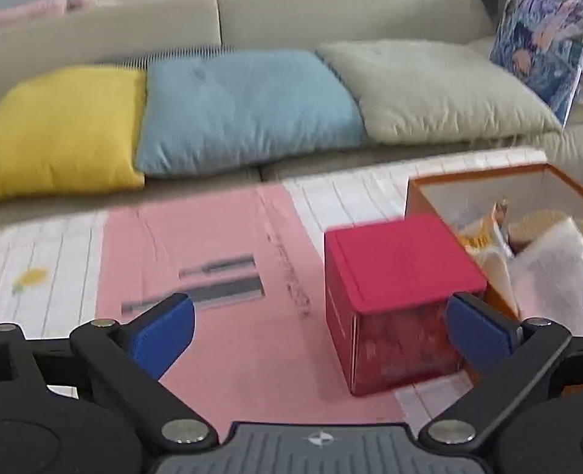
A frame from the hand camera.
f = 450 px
Query: Which sits further from the lens, the surface at (274, 463) or the surface at (398, 205)? Answer in JSON.
Result: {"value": "surface at (398, 205)"}
Query: How far from the surface at (301, 214) is the surface at (351, 413) in m? Answer in JSON.
Result: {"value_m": 0.333}
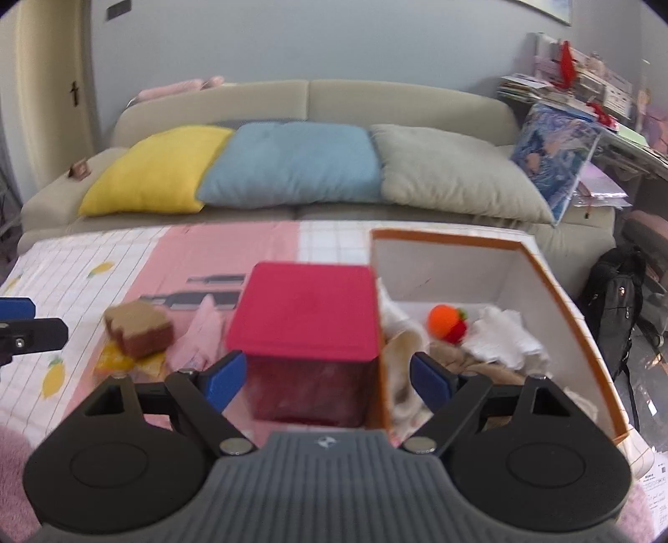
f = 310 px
Query: Which sits further from the lens, the surface at (370, 276) or the surface at (352, 87)? Answer in JSON.
Result: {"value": "surface at (352, 87)"}
Query: How far from the surface at (179, 164) is the surface at (378, 17) in m? Answer in JSON.
Result: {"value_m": 1.131}
